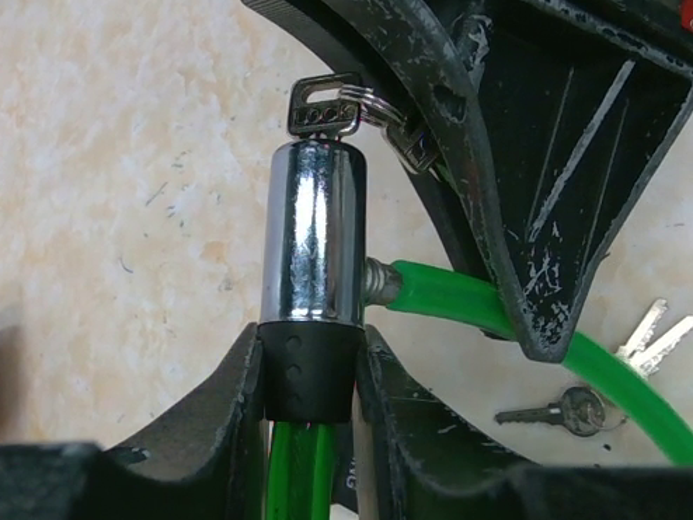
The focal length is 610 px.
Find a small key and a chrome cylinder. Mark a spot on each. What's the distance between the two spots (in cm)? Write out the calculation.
Small key: pixel (575, 411), depth ≈ 23.7 cm
Chrome cylinder: pixel (316, 220), depth ≈ 12.2 cm
Gap across the image ≈ 12.2 cm
Depth gap = 23.7 − 12.2 = 11.5 cm
Straight-line distance = √(gap across the image² + depth gap²) = √(12.2² + 11.5²) = 16.8 cm
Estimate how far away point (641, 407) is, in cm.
17.7
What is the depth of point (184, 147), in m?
0.415
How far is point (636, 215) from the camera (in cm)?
24.2
